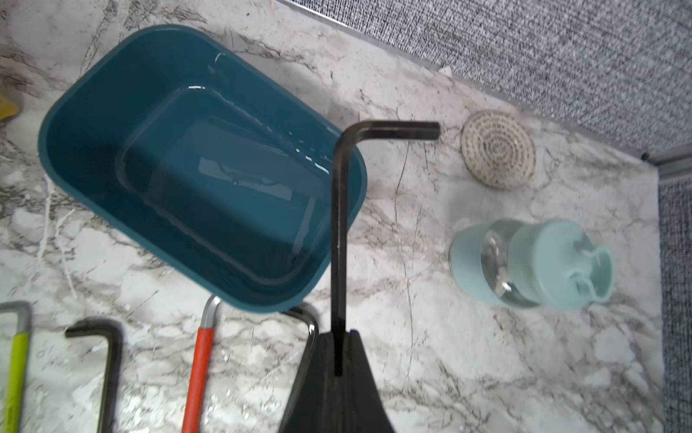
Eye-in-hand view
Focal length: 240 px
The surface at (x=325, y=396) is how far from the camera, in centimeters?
Approximately 6.5 cm.
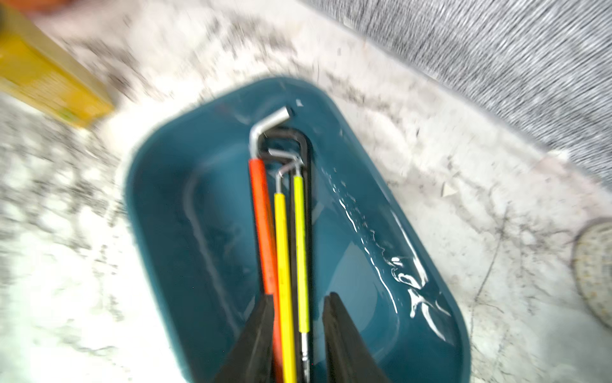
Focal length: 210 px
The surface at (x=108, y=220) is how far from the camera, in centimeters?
Approximately 20.5 cm.
